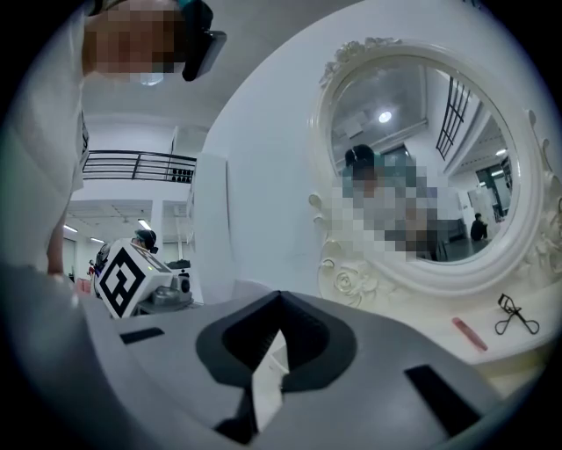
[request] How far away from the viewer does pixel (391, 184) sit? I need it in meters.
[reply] 0.232
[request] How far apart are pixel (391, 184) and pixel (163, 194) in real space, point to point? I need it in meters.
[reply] 3.516
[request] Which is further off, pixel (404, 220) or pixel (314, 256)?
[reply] pixel (314, 256)
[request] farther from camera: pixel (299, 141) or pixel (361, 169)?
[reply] pixel (299, 141)
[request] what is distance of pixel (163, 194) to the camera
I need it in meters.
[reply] 2.248
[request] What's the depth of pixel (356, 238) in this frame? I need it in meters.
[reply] 0.257
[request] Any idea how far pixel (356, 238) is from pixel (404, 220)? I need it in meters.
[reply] 0.109
